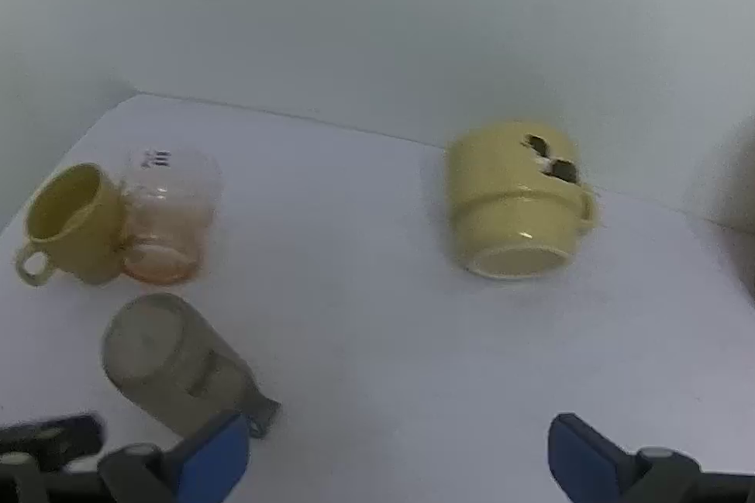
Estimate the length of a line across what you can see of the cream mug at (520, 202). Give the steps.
Actual size ≈ 10.3 cm
Edges: (516, 122), (524, 277)
Size in pixels = √((524 - 516)² + (277 - 122)²) = 155 px
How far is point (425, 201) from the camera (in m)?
0.47
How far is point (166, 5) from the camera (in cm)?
48.5
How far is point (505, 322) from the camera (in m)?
0.39
